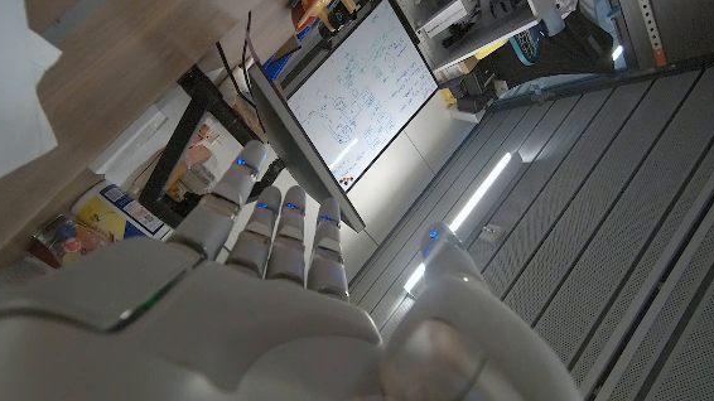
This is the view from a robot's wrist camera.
Question: please estimate depth for the spot at (x=404, y=162)
Report lengths in centimetres. Round it. Say it as you would aloud.
Answer: two hundred fifty-eight centimetres

Question: whats closer to the camera the spot at (x=525, y=156) or the spot at (x=642, y=44)
Answer: the spot at (x=642, y=44)

Question: Please estimate how far the spot at (x=404, y=162) lies from the spot at (x=368, y=252). Report lengths in centimetres. Round it. Say it as you would aloud.
Answer: eighty-three centimetres

Question: How far is the spot at (x=371, y=259) from me, looking through this camera (centimetres)? Round it. Say it as you would aloud.
Answer: two hundred fifty-three centimetres

Question: Check if the spot at (x=38, y=109) is closer to camera than the spot at (x=368, y=252).
Answer: yes

